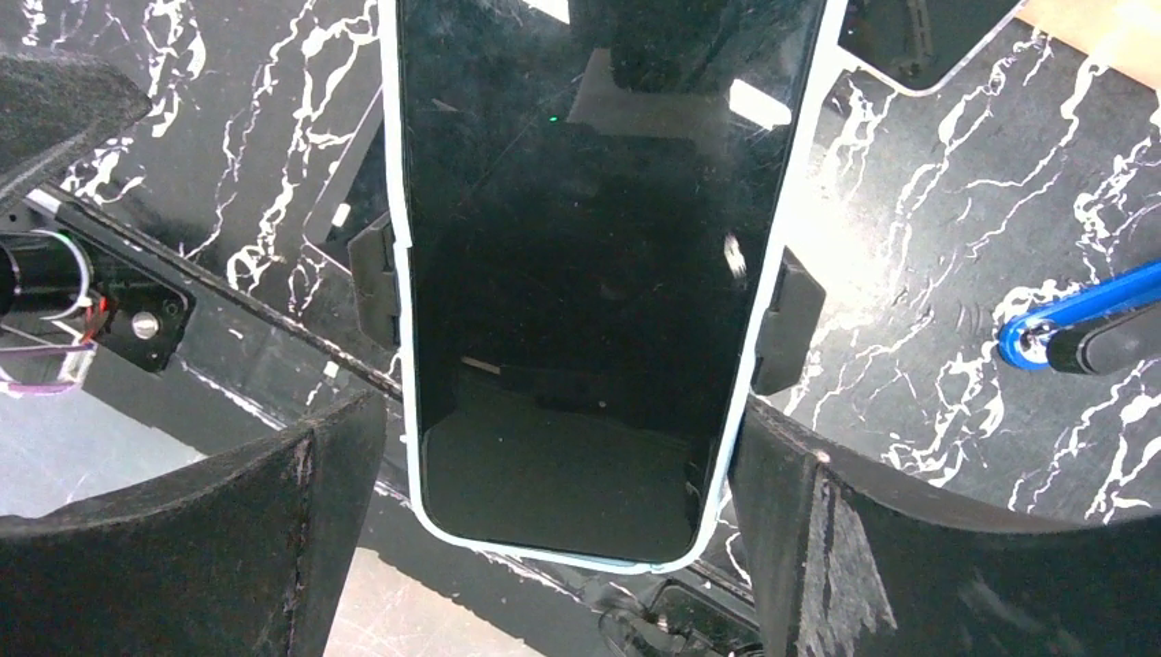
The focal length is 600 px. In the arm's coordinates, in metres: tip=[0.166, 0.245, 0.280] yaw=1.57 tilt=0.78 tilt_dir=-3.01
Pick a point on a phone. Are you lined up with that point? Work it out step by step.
Phone: pixel (598, 122)
Where the gripper would land if lowered straight down: (550, 404)
Offset right in the picture ~ 0.016 m
Offset up in the picture ~ 0.058 m
Picture right, in the arm's axes = (cos(yaw), sin(yaw)) = (cos(1.57), sin(1.57)) = (0.001, 1.000)
Picture up, in the arm's axes = (-sin(yaw), cos(yaw)) = (-1.000, 0.001)
Move = offset right * picture right + offset up * picture up = 0.016 * (0.001, 1.000) + 0.058 * (-1.000, 0.001) = (-0.058, 0.016) m
Target = tip + move = (0.166, 0.245) + (-0.058, 0.016) = (0.108, 0.261) m
Length of the move = sqrt((-0.058)**2 + 0.016**2) = 0.060 m
Lined up (within 0.02 m)? 0.060 >= 0.02, so no
